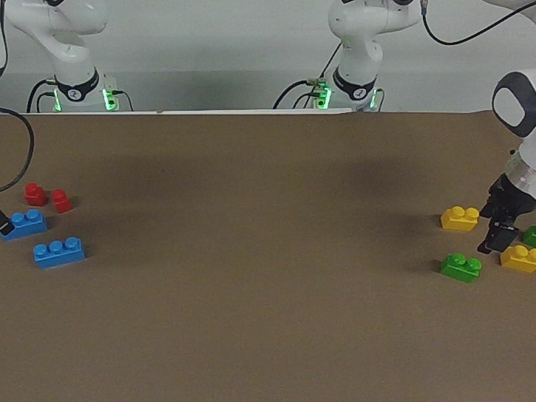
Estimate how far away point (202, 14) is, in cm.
168.7
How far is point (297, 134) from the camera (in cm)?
120.9
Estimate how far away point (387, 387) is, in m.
0.838
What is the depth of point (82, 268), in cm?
96.9
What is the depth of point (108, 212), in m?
1.053
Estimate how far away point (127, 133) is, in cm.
120.2
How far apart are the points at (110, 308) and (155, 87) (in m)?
1.255
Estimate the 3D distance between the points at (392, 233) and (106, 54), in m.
1.331
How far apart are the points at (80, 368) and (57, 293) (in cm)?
16.7
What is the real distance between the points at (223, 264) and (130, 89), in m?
1.222
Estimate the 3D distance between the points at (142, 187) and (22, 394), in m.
0.502
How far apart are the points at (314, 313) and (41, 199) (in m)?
0.661
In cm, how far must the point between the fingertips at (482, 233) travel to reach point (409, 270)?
15.9
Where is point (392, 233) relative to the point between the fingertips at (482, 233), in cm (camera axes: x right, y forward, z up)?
-12.7, 13.5, -0.8
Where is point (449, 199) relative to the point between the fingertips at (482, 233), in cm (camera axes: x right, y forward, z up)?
3.2, 19.3, 6.7
